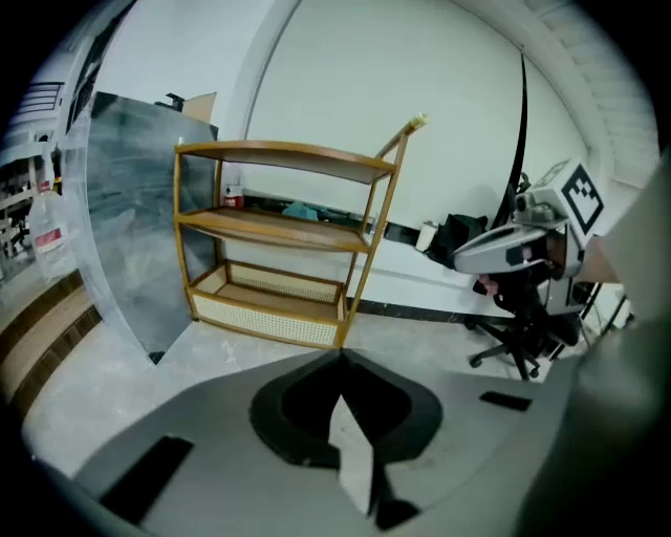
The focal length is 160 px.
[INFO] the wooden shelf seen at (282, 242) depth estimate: 18 in.
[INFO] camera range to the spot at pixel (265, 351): 22 in.
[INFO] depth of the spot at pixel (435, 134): 25 in.
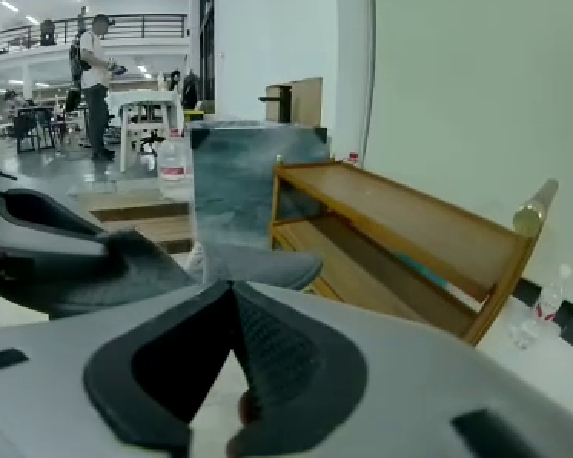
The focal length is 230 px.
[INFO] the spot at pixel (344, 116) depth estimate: 33 in.
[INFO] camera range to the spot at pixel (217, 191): 30 in.
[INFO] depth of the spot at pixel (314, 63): 33 in.
